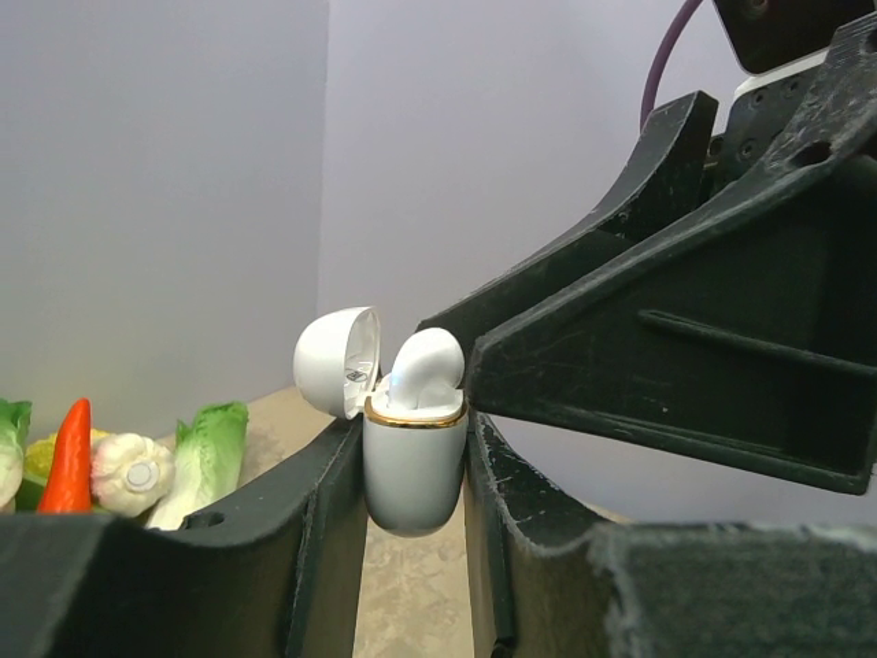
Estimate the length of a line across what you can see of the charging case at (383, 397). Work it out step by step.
Real size: about 5.1 cm
Endpoints: (335, 313), (451, 514)
Size in the image = sqrt((451 - 335)^2 + (514 - 313)^2) = 232 px
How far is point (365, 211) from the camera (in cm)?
85.5
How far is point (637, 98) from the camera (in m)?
0.623
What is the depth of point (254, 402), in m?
0.868
